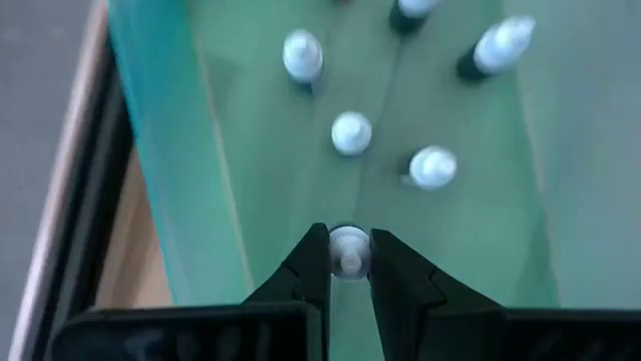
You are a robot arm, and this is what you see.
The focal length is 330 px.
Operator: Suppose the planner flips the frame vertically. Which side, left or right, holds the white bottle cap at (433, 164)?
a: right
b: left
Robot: a
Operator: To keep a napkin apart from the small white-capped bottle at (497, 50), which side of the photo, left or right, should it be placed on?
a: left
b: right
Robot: a
